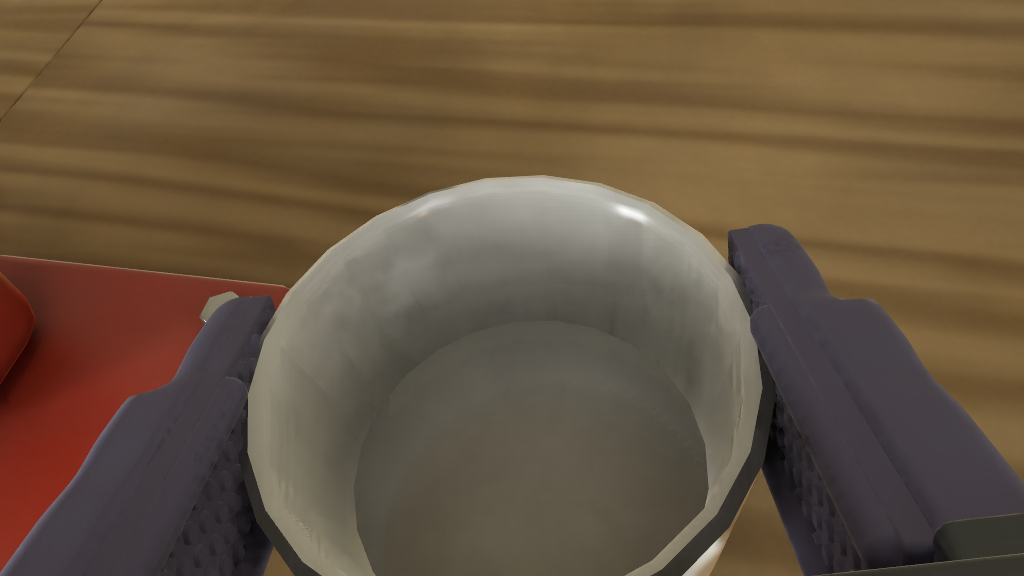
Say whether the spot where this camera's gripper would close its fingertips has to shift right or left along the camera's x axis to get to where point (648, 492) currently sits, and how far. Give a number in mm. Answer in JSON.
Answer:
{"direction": "right", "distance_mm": 26}

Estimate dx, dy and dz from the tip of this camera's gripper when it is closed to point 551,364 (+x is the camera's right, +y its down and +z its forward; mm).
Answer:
(9, 8, 18)

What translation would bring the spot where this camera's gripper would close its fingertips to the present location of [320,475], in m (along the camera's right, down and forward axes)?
(-0.033, 0.026, -0.007)

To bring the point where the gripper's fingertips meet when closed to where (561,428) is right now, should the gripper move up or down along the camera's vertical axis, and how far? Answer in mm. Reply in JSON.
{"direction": "down", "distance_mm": 20}

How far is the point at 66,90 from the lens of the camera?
306 mm

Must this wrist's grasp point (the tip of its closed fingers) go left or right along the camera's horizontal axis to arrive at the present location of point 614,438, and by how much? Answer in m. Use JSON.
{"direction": "right", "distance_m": 0.021}

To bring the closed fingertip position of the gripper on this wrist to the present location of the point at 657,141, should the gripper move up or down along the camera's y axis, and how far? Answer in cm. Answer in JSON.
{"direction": "up", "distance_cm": 5.1}

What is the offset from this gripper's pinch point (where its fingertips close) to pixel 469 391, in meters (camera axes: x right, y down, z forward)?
(-0.008, 0.014, 0.017)

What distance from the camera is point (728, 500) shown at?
0.111 meters

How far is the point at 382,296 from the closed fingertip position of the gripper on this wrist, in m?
0.025

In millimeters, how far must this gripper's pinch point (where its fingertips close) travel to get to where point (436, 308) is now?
22

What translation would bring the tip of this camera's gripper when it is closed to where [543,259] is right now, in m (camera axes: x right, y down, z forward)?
(0.007, -0.013, 0.012)

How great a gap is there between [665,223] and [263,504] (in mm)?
78

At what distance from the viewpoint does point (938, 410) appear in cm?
9.2

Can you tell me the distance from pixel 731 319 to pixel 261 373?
76 millimetres

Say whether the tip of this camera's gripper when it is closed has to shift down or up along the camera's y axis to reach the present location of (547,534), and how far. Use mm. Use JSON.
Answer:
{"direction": "down", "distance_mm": 37}

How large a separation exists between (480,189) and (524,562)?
0.068 m

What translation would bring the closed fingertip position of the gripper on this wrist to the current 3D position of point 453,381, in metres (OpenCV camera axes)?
(-0.011, 0.012, 0.019)

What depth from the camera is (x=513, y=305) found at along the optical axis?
17.6 cm

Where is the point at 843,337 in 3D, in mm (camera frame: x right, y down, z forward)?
(43, 6, 107)
